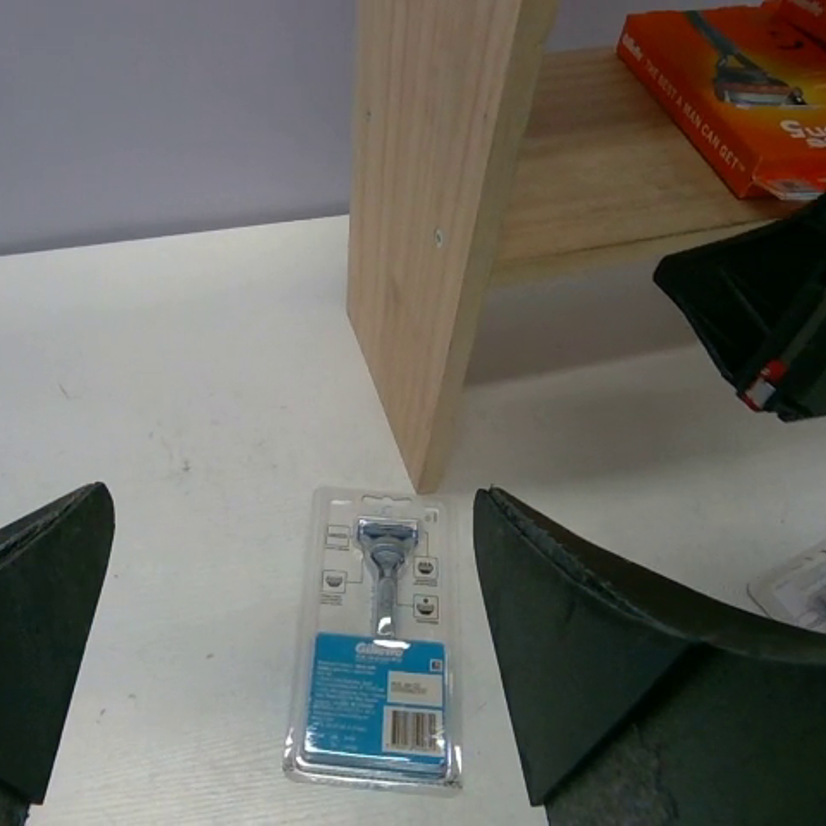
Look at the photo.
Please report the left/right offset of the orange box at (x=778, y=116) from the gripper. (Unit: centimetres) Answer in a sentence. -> My estimate is 25.4 cm to the right.
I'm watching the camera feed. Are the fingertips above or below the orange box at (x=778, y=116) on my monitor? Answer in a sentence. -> In the 2D image, the fingertips are below the orange box at (x=778, y=116).
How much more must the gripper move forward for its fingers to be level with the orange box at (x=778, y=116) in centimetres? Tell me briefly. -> 28.6 cm.
